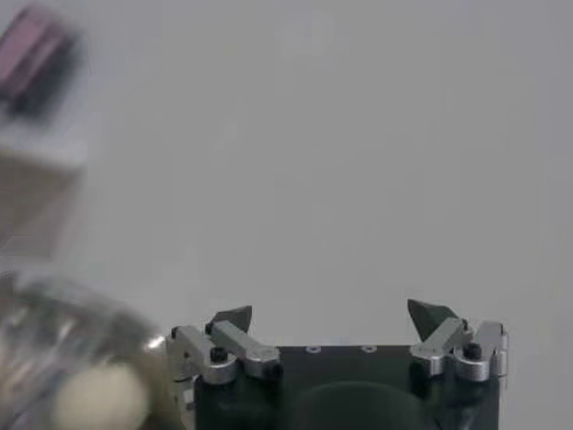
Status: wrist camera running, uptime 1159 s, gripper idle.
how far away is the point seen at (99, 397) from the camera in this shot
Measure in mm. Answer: 350
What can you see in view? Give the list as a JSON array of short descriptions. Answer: ["two-fingered gripper", "blurry pink and dark object", "white and brownish object", "shiny metallic object", "pale rounded object", "plain grey surface"]
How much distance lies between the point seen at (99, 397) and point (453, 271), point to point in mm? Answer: 397
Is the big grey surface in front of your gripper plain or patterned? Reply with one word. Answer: Plain
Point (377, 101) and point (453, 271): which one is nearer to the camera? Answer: point (453, 271)
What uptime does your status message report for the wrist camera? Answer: 1159 s
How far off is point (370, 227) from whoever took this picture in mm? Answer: 531
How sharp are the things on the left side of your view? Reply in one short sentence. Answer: They are blurry, while your gripper looks fairly sharp.
